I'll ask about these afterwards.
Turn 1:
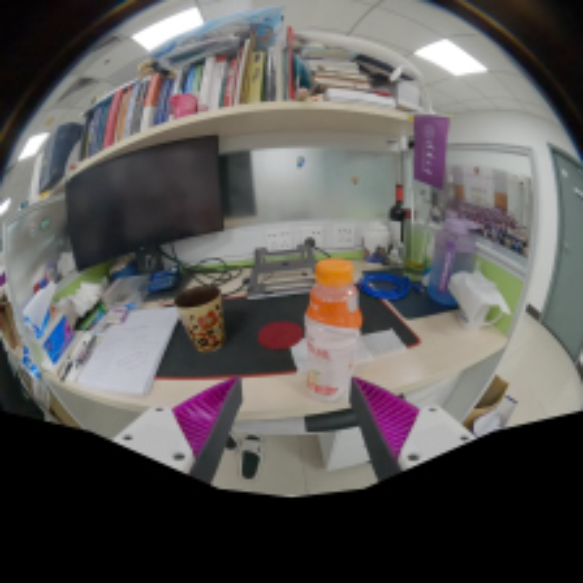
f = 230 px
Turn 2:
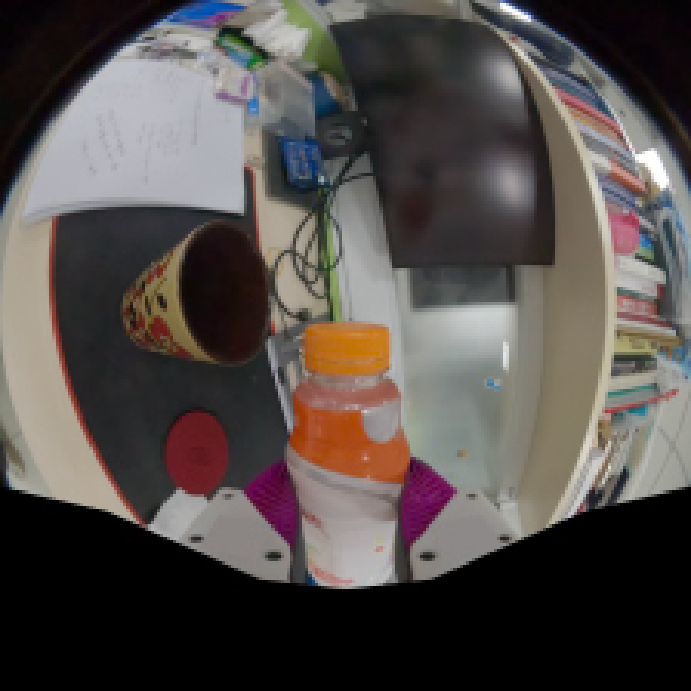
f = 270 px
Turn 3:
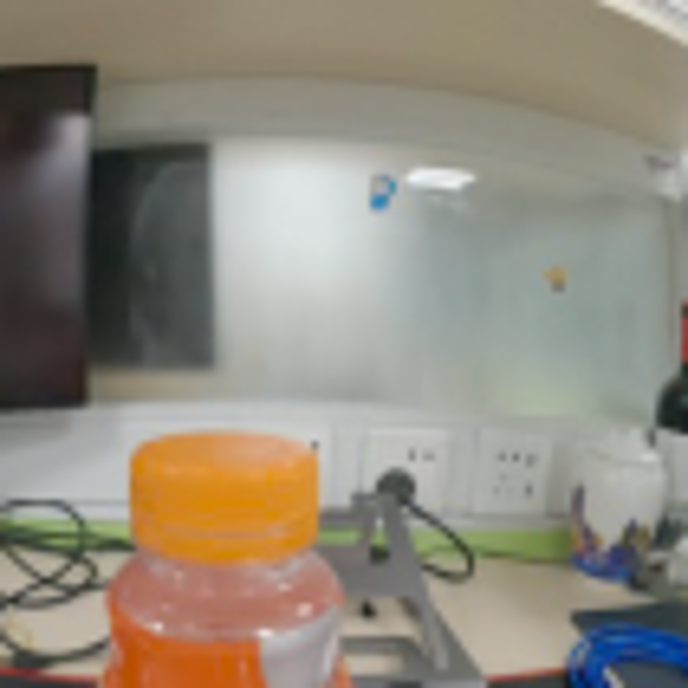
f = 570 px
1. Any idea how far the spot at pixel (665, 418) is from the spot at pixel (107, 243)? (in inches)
23.1 in
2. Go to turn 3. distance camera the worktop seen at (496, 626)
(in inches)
15.6 in
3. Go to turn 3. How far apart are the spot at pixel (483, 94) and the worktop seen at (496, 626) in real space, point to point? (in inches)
20.2 in
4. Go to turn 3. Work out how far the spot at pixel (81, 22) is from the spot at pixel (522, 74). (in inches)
15.9 in
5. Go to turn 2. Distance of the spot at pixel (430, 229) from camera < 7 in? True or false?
False
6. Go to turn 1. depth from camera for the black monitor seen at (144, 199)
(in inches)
20.5 in
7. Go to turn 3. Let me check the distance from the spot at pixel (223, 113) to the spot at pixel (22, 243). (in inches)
9.1 in
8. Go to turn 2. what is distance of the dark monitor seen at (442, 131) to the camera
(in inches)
12.1 in
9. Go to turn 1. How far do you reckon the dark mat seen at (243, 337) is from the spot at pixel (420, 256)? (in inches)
22.4 in
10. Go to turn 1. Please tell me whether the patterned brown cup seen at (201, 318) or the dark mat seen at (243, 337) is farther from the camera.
The dark mat
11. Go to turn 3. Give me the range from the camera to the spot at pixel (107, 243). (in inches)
19.9 in
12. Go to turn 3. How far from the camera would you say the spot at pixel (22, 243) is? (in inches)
16.3 in
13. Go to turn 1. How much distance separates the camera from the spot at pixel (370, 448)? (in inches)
3.3 in
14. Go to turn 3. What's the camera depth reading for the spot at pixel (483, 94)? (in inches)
21.9 in
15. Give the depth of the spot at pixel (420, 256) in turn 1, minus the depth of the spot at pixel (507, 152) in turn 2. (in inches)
13.1 in
